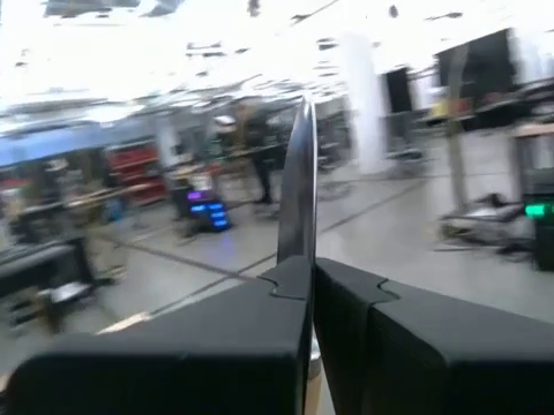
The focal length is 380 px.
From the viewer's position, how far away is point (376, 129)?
559.0cm

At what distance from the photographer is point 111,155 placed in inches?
192.27

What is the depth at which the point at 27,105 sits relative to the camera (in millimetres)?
4283

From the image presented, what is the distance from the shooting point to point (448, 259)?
2.67 metres

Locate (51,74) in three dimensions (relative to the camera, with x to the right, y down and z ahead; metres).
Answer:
(-2.665, -1.575, 4.373)

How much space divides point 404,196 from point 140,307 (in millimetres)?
3201

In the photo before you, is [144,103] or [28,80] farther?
[144,103]

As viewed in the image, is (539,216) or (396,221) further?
(396,221)

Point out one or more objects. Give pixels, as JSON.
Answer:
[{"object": "trowel", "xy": [298, 219]}]

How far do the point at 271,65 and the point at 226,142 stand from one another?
128.0cm

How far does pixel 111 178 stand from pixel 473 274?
4.35m

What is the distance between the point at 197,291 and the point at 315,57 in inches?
148.30

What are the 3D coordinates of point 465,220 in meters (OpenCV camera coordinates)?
(1.565, 0.110, 3.090)

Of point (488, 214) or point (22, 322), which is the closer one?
point (488, 214)

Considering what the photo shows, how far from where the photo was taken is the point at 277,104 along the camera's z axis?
17.512 feet

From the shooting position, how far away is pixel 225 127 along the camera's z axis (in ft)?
17.08

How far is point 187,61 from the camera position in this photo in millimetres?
5058

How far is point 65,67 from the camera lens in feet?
14.61
